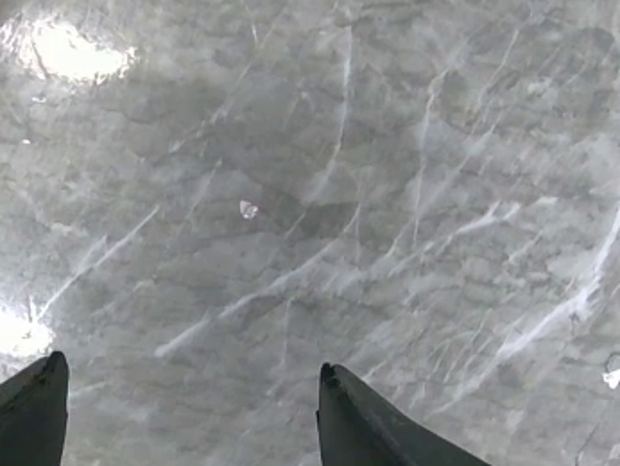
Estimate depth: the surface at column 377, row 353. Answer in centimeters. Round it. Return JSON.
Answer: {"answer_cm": 29}
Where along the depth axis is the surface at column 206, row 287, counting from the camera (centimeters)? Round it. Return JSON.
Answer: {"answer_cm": 27}
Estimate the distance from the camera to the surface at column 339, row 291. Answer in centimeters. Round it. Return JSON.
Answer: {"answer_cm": 28}
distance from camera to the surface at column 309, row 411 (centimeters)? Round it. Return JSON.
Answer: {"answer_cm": 29}
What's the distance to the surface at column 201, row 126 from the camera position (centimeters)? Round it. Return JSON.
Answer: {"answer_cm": 25}
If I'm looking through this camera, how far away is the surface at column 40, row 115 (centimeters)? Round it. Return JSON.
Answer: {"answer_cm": 24}
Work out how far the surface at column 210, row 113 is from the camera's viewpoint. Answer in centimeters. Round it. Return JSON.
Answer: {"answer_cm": 25}
